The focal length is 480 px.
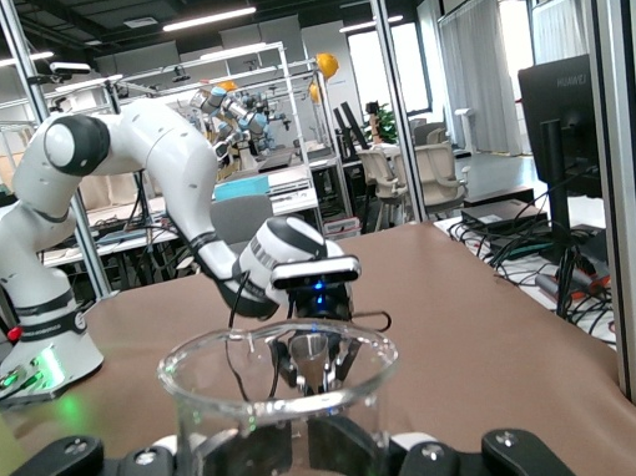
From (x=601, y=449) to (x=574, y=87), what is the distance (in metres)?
0.775

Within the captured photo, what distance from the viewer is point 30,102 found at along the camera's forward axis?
1.551 m

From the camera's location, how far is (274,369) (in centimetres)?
14.5

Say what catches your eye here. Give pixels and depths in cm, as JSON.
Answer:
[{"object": "cup", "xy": [276, 409], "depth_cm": 9.8}]

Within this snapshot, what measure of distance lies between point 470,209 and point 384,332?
74.5 cm

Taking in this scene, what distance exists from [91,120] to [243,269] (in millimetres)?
389

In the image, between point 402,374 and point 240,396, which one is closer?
point 240,396

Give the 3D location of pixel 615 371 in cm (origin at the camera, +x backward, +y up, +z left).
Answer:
(-66.3, -18.9, -41.9)

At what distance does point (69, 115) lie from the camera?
83.1 centimetres

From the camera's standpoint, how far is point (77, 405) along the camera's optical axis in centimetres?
95.7

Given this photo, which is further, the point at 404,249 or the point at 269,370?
the point at 404,249

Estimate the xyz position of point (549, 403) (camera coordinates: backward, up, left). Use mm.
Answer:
(-641, -223, -313)

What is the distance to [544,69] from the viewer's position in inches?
44.16

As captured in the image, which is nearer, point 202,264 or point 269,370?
point 269,370

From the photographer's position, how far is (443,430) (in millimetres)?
643

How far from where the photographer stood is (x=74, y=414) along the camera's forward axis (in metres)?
0.926

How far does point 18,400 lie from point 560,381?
3.354 ft

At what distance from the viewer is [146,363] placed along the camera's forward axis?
108.1 cm
